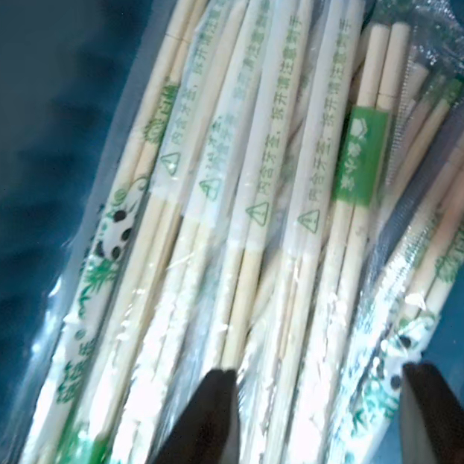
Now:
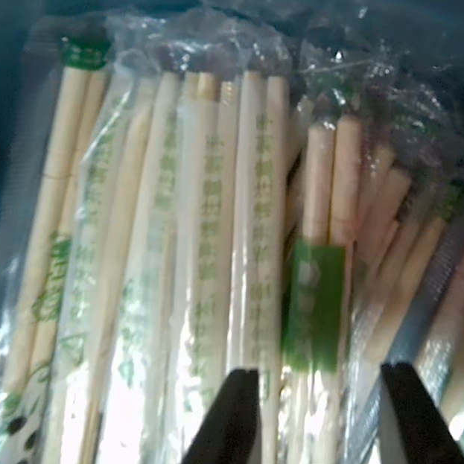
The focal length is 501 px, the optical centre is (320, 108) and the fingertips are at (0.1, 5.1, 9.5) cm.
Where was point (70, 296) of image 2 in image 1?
[173, 124]
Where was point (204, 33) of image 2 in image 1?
out of view
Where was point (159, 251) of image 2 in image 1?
[242, 99]
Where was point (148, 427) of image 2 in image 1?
[216, 229]
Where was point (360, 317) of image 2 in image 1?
[388, 169]
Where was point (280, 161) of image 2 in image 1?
[351, 54]
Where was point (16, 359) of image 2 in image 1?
[126, 166]
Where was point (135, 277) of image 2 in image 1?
[222, 116]
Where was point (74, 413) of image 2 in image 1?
[163, 213]
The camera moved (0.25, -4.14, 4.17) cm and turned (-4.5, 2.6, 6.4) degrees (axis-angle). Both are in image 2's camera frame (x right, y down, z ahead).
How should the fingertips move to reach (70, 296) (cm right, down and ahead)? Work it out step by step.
Match in image 1: (173, 124)
Lens distortion: small
With the camera's turn undone = (173, 124) rotated by (4.5, -2.6, -6.4) degrees = (149, 102)
Parallax in y = 102 − 296 = -194 px
Pixels from centre = 102 − 108 = -6 px
Depth = (focal length × move down − pixels from centre × move ahead) / parallax = (501 × (-4.14) − (-6) × 4.17) / (-194) = (-2074.14 − (-25.02)) / (-194) = -2049.12 / (-194) = 10.6 cm
Right of the camera ≈ -5.2 cm
Down from the camera ≈ 3.7 cm
Offset = (right, down, depth) − fingertips = (-5.2, 3.7, 10.6) − (0.1, 5.1, 9.5) = (-5.3, -1.4, 1.1) cm
If I closed now, would that point be between the fingertips? no
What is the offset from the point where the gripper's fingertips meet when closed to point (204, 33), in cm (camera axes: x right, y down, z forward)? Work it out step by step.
Match in image 1: out of view, so can't triangulate
Depth by eye ≈ 10.5 cm
Right of the camera = (x − centre x) × depth / focal length = (204 − 320) × 10.5 / 501 = -2.4 cm
Down from the camera = (y − centre y) × depth / focal length = (33 − 108) × 10.5 / 501 = -1.6 cm
Offset = (right, down, depth) − fingertips = (-2.4, -1.6, 10.5) − (0.1, 5.1, 9.5) = (-2.5, -6.7, 1.0) cm
If I closed now, would that point be between the fingertips? no
